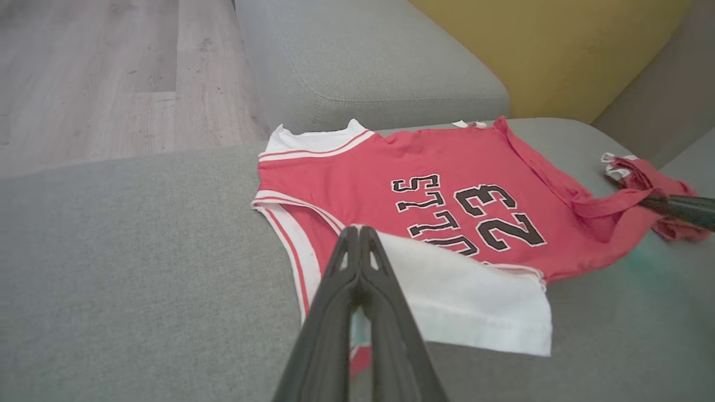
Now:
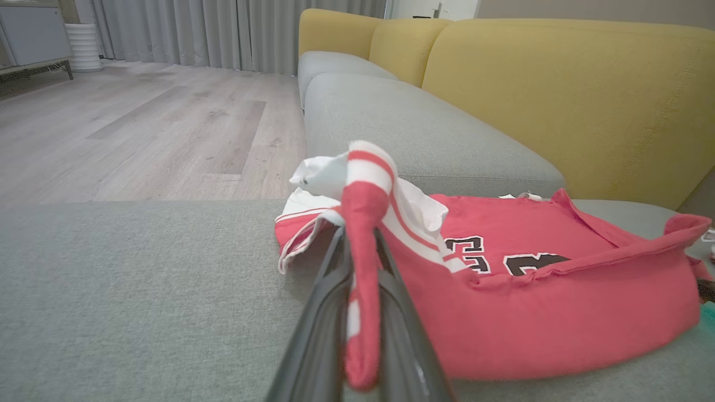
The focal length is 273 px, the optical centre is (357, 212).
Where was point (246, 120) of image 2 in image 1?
[161, 15]
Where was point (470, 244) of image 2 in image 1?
[430, 181]
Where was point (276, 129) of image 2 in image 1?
[202, 26]
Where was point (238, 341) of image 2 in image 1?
[278, 283]
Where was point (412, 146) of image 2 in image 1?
[372, 66]
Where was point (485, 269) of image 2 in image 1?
[441, 202]
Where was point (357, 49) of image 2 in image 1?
out of view
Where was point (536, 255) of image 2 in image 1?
[477, 187]
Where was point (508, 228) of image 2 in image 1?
[460, 161]
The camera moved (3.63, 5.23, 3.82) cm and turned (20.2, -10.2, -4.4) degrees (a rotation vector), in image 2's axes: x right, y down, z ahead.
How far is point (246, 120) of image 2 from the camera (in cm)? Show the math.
Same point in image 1: (161, 15)
Lens distortion: too large to triangulate
Depth: about 160.8 cm
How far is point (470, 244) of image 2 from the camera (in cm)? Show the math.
Same point in image 1: (430, 181)
Lens distortion: small
Without the rotation = (430, 181) rotated by (-20.2, 10.2, 4.4) degrees = (487, 288)
Disparity in y = 288 - 244 = 44 px
Pixels from centre = 288 - 212 = 76 px
Depth = (focal length * move down - pixels from centre * move ahead) / disparity = (273 * 5.23 - 76 * 3.82) / 44 = (1427.79 - 290.32) / 44 = 1137.47 / 44 = 25.9 cm
